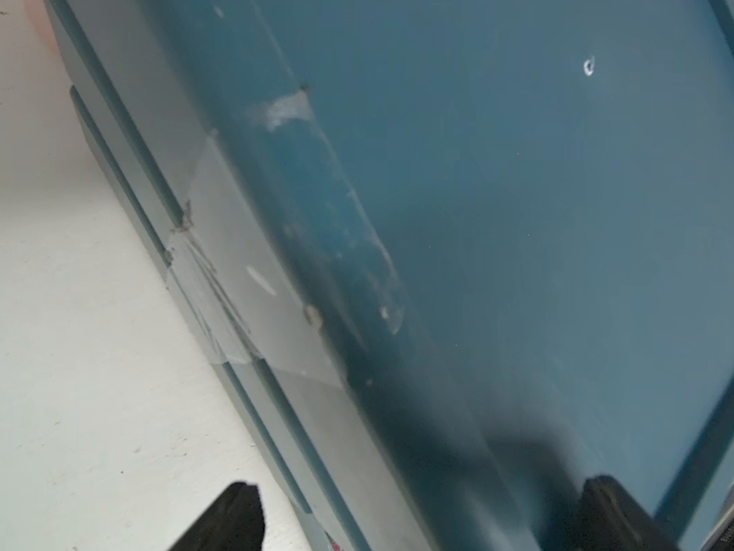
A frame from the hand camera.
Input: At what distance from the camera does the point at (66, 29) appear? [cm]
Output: 11.0
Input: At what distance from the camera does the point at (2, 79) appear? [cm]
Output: 25.9
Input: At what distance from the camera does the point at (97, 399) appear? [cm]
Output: 26.0
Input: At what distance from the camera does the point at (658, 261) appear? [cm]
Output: 12.1
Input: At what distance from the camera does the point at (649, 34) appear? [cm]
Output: 13.2
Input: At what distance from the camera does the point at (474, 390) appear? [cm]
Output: 9.3
